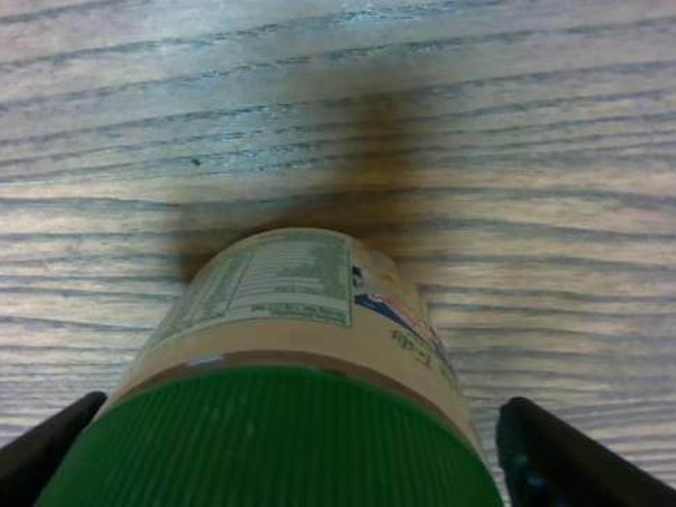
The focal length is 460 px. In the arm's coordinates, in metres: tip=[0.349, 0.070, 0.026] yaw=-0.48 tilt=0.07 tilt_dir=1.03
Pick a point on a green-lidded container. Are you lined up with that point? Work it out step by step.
Green-lidded container: at (285, 403)
Going straight down, the gripper lands at: (319, 335)
Offset right in the image ≈ -0.004 m
Offset up in the image ≈ 0.025 m (as if seen from straight overhead; perspective puts the point's pixel below the landing spot)
Image right, in the arm's axes = (cos(yaw), sin(yaw)) = (cos(-0.48), sin(-0.48)) = (0.887, -0.462)
Image up, in the arm's axes = (-sin(yaw), cos(yaw)) = (0.462, 0.887)
Move = offset right × image right + offset up × image up = -0.004 × (0.887, -0.462) + 0.025 × (0.462, 0.887) = (0.008, 0.024) m
Target = tip + move = (0.349, 0.070) + (0.008, 0.024) = (0.357, 0.094) m
Distance to move = √(0.008² + 0.024²) = 0.025 m
Lined up (within 0.02 m)? 0.025 ≥ 0.02, so no
